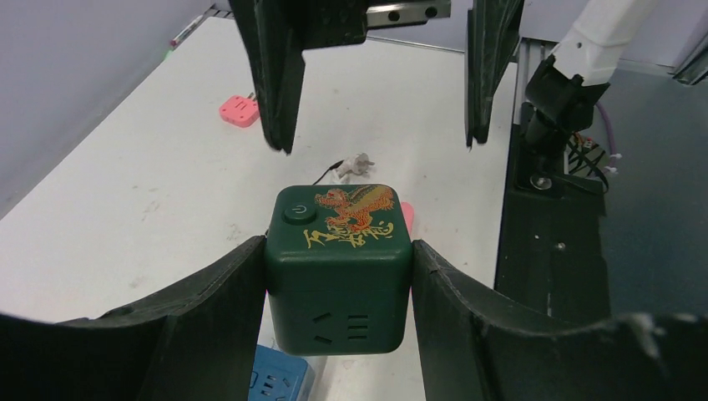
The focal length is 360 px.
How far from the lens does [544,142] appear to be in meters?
0.539

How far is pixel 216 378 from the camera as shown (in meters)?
0.085

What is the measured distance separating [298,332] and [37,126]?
691 millimetres

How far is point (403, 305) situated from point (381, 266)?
21 millimetres

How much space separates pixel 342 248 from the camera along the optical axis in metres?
0.129

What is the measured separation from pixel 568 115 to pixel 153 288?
1.928ft

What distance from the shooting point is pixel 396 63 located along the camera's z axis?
0.717 m

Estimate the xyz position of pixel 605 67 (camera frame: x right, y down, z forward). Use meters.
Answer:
(0.303, -0.165, 0.427)

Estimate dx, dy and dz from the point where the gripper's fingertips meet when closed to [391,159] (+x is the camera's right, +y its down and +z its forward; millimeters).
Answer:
(67, -88, 425)

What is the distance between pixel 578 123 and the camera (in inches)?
18.96

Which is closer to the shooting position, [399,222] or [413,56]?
[399,222]

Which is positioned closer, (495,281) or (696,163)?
(495,281)

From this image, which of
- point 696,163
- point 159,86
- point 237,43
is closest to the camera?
point 696,163

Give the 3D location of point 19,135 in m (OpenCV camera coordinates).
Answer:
(-0.527, -0.110, 0.566)

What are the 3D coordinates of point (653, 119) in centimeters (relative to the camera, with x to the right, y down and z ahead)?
(51.3, -14.6, 60.7)

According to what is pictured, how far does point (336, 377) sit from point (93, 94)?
0.662 m

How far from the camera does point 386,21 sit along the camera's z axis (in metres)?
0.198

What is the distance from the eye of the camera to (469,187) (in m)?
0.539

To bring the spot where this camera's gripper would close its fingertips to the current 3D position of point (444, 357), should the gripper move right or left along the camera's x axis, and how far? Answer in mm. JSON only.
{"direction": "right", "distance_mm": 27}

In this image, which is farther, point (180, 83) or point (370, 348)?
point (180, 83)

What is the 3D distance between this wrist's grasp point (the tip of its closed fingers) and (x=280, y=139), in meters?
0.057

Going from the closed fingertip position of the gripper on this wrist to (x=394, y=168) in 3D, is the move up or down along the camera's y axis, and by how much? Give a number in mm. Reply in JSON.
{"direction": "up", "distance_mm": 74}

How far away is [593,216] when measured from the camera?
1.637 ft

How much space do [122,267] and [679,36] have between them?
38.99 inches

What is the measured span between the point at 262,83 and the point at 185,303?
0.362 feet

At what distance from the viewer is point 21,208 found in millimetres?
543

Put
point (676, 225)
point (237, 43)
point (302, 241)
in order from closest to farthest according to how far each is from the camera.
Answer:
point (302, 241) → point (676, 225) → point (237, 43)
